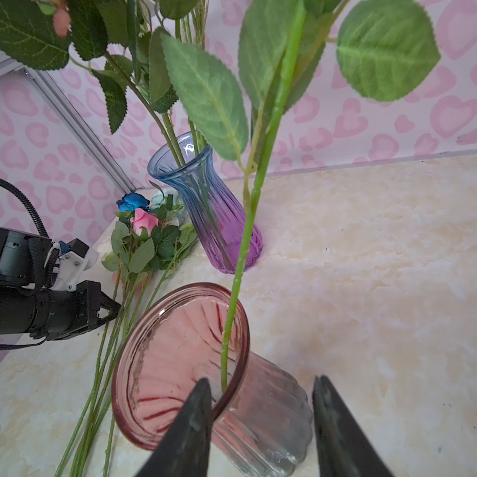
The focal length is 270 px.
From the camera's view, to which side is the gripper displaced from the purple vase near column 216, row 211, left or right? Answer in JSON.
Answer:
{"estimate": "right"}
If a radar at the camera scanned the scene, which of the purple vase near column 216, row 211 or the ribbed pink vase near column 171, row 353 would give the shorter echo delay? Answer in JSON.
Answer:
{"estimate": "the ribbed pink vase"}
